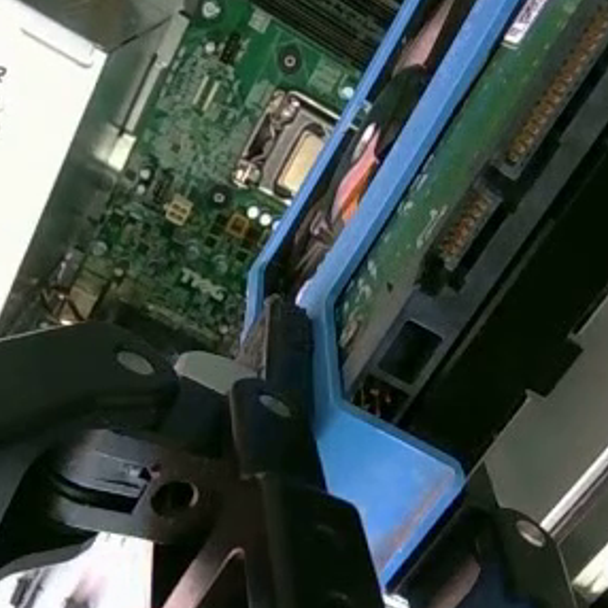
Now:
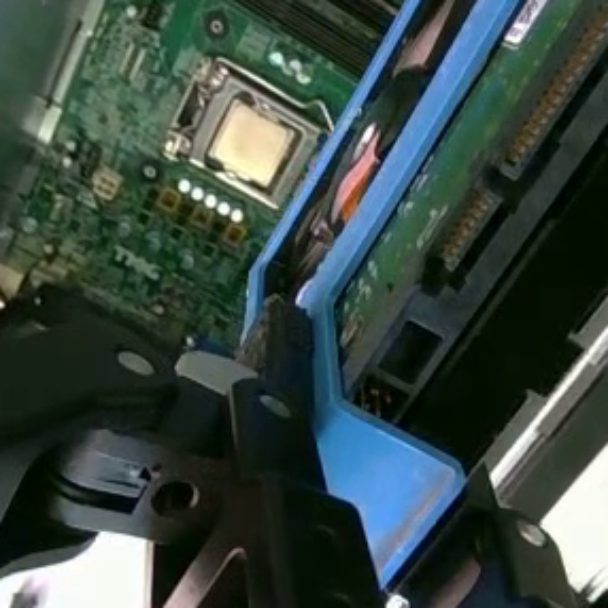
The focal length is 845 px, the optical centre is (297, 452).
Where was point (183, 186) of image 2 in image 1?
[252, 212]
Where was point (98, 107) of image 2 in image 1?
[172, 136]
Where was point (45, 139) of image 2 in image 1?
[117, 166]
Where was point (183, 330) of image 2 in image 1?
hidden
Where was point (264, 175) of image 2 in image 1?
hidden
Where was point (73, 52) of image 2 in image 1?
[147, 83]
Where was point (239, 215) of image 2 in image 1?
hidden
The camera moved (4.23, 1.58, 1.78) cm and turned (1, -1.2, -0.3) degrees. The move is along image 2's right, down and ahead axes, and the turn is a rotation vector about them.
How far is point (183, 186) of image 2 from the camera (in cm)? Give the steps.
Match in image 1: (252, 212)
Lens distortion: small
Corrected for the turn = (252, 212) rotated by (-1, 1.2, 0.3) degrees = (271, 228)
Parallax in x = 271 - 183 = 88 px
Pixels from centre = 271 - 297 = -26 px
Depth = (focal length * move right - pixels from centre * move ahead) / parallax = (845 * 4.23 - (-26) * 1.78) / 88 = (3574.35 - (-46.28)) / 88 = 3620.63 / 88 = 41.1 cm
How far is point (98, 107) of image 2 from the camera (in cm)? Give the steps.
Match in image 1: (172, 136)
Lens distortion: small
Corrected for the turn = (172, 136) rotated by (-1, 1.2, 0.3) degrees = (192, 153)
Parallax in x = 192 - 98 = 94 px
Pixels from centre = 192 - 297 = -105 px
Depth = (focal length * move right - pixels from centre * move ahead) / parallax = (845 * 4.23 - (-105) * 1.78) / 94 = (3574.35 - (-186.9)) / 94 = 3761.25 / 94 = 40.0 cm
